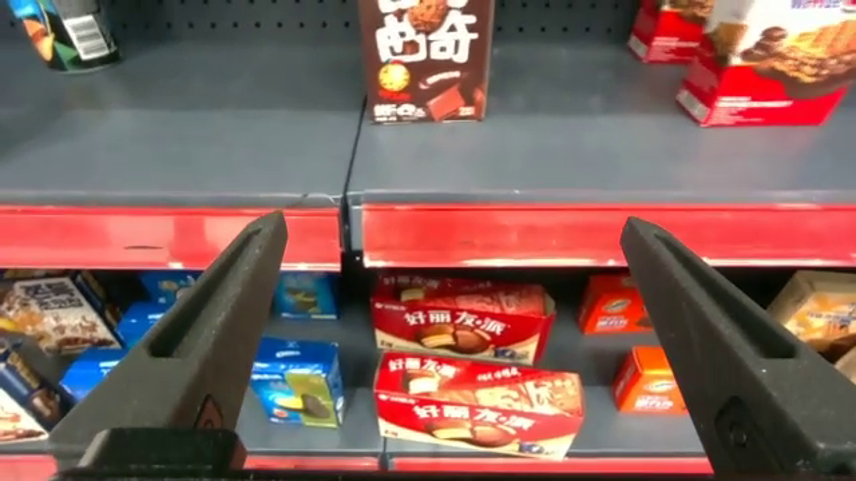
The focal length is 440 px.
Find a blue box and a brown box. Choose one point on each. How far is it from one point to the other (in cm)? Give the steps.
Blue box: pixel (296, 380), depth ≈ 52.1 cm
Brown box: pixel (425, 35), depth ≈ 32.5 cm
Difference across the image ≈ 35.6 cm
Depth difference = 52.1 - 32.5 = 19.6 cm
Distance = √(difference across the image² + depth difference²) = √(35.6² + 19.6²) = 40.6 cm
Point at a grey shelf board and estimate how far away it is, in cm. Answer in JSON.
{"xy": [211, 124], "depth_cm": 35.8}
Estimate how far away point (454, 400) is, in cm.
49.7
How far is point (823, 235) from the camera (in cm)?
28.9
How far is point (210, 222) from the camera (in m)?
0.284
